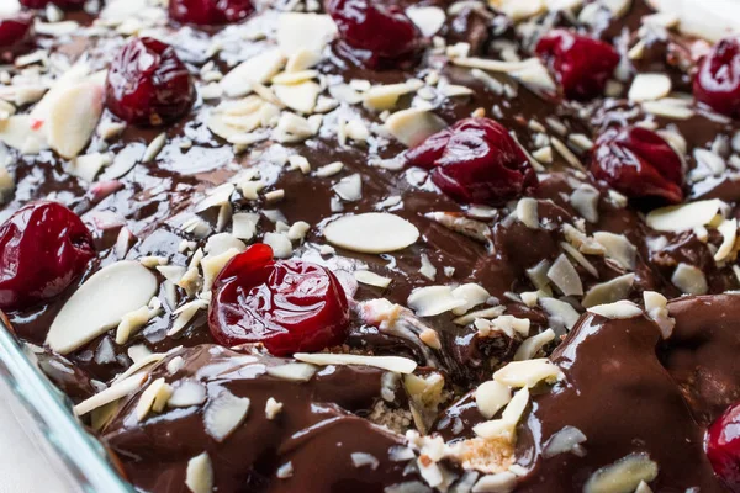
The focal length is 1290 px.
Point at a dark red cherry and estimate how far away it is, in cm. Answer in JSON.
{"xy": [278, 303], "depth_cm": 18.7}
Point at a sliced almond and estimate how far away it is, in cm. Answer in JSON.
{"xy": [359, 360], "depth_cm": 18.3}
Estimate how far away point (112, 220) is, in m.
0.22
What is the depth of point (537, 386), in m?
0.18
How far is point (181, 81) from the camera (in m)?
0.23
